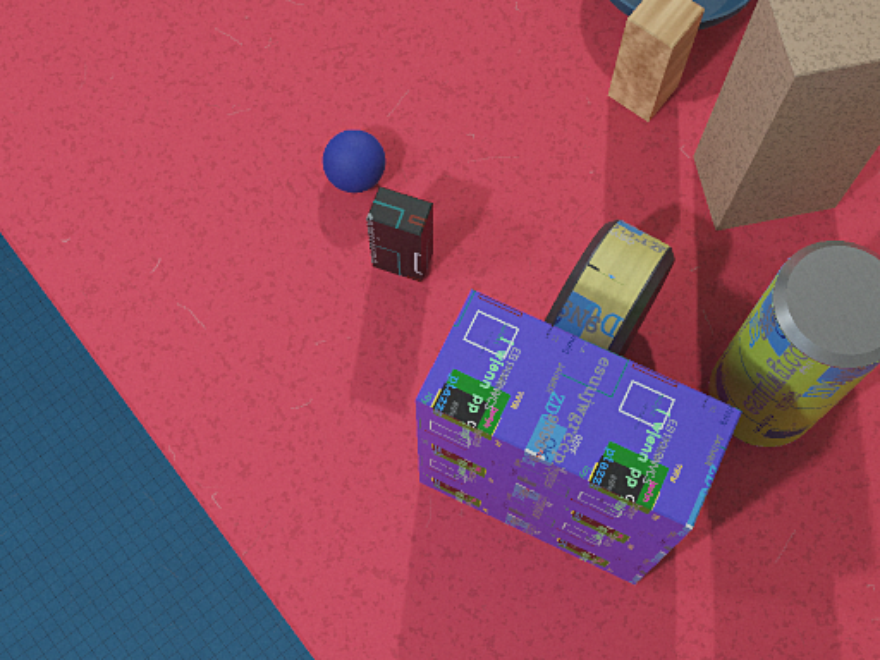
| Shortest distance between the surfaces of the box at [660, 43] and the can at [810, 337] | 0.129 m |
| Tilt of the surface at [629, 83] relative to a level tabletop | 90° |
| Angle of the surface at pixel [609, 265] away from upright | 82° |
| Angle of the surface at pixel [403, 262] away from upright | 0° |
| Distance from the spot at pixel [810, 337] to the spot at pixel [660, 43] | 0.183 m |
